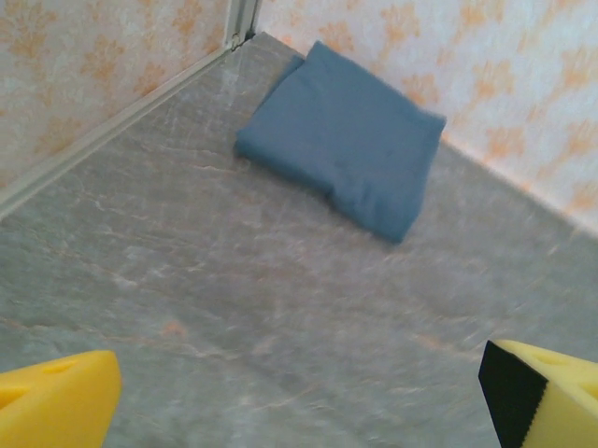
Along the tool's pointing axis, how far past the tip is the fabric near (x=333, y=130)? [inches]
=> About 14.5 in.
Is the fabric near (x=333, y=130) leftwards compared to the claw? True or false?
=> False.
